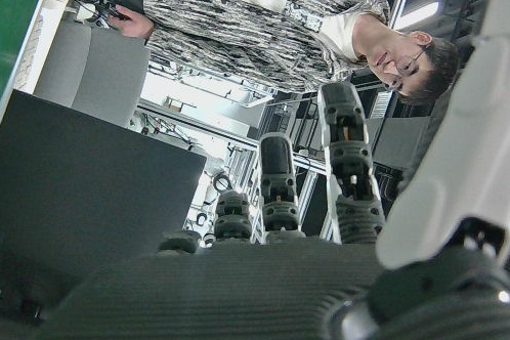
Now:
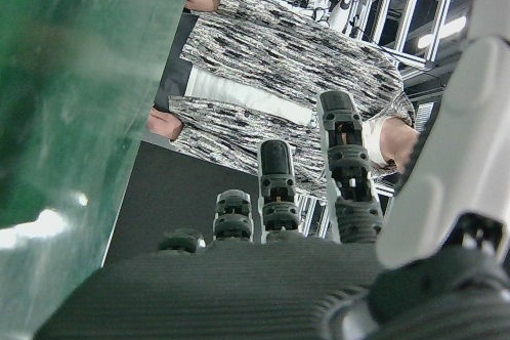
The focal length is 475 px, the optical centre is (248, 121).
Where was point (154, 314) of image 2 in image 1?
on the gripper
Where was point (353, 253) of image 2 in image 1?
on the gripper
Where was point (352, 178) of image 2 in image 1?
moved
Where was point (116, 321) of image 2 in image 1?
on the gripper
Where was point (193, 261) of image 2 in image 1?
on the gripper
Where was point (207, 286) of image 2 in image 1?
on the gripper
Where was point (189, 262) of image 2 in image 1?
on the gripper
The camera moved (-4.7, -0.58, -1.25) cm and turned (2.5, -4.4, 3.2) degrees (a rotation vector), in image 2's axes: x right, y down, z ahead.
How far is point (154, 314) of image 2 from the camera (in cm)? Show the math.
Match in image 1: it moves with the camera, so can't triangulate
Estimated depth ≈ 9.2 cm
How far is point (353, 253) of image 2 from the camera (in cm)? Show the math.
Match in image 1: it moves with the camera, so can't triangulate
Estimated depth ≈ 11.5 cm
